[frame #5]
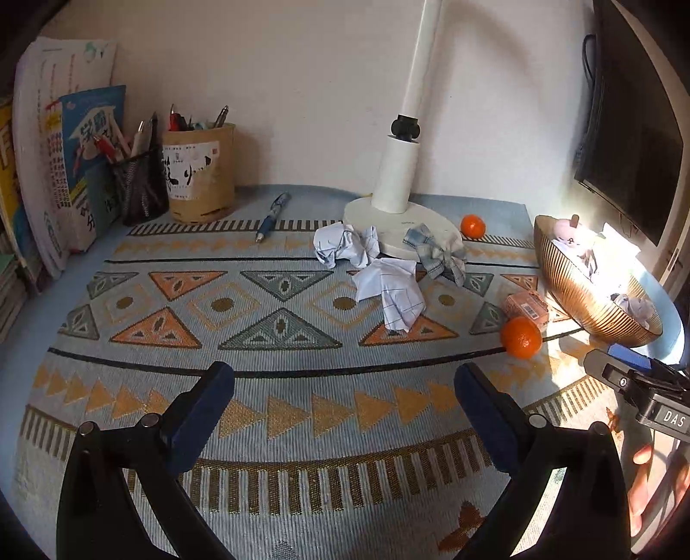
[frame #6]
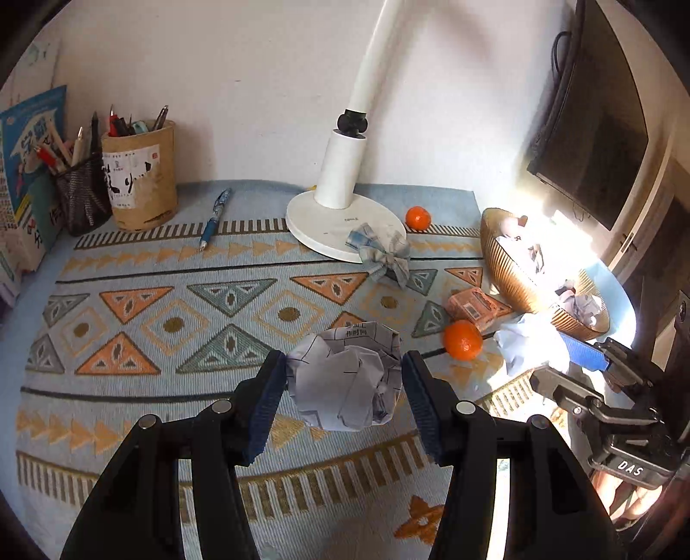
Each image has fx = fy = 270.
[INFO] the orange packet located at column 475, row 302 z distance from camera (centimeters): 26.6
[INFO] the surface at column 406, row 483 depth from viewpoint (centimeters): 14.0
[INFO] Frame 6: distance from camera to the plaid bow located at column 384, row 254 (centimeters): 27.5
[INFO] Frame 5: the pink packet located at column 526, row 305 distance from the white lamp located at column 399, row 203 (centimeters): 20.7
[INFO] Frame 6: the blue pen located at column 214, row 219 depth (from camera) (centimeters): 28.1
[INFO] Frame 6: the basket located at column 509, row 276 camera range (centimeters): 26.2
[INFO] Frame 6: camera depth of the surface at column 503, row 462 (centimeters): 15.6
